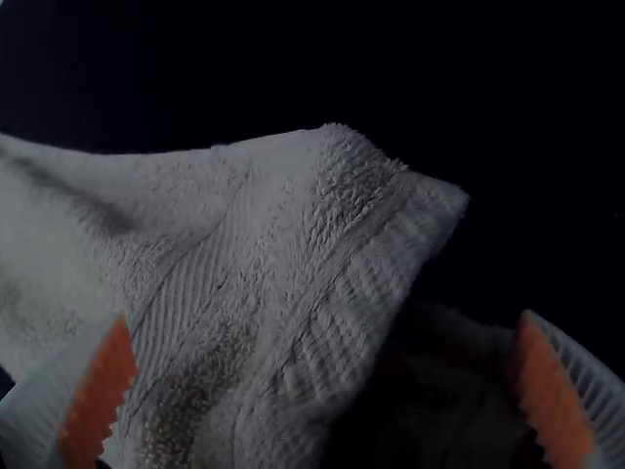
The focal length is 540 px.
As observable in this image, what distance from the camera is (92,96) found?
0.25 m

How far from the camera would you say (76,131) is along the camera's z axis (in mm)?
252

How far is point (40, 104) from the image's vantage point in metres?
0.29
